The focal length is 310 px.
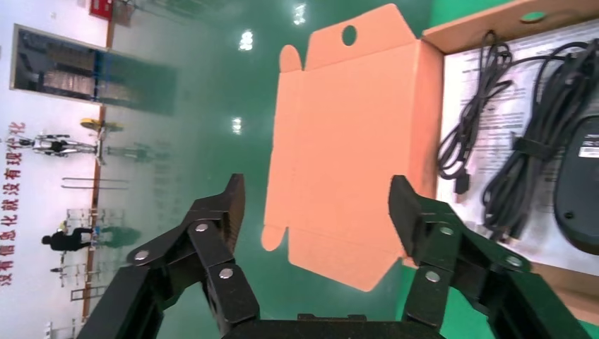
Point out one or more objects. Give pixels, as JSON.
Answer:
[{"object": "lid", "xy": [354, 141]}, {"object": "data cable", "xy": [537, 151]}]

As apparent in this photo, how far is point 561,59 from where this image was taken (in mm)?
220

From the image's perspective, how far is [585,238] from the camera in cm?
19.0

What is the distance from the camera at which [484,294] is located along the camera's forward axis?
10.3cm
